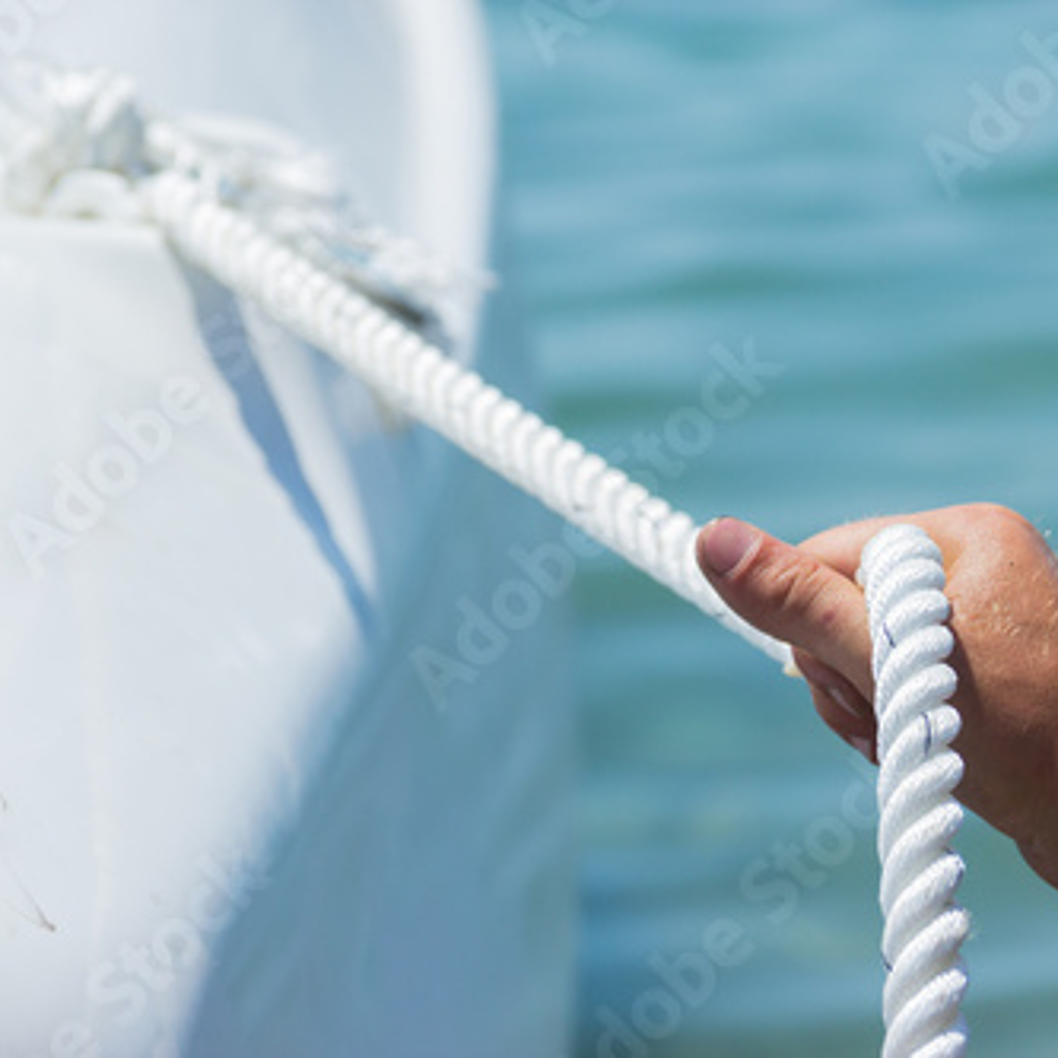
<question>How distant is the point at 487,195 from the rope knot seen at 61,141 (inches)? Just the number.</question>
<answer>9.7</answer>
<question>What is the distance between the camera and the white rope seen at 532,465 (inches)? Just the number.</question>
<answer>36.7</answer>
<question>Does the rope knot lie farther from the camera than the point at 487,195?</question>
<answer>No.</answer>
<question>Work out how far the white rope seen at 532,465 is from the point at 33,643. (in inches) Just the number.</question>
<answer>6.2</answer>
